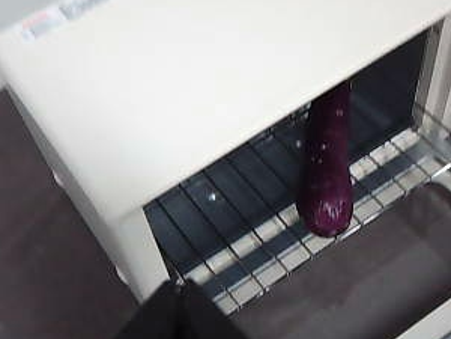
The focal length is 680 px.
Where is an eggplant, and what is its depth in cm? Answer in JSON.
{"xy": [325, 195], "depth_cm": 50.7}
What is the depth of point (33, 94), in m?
0.478
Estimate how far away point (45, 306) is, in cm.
62.3
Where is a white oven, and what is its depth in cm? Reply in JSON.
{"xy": [164, 82], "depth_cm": 46.2}
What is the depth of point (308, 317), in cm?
57.4
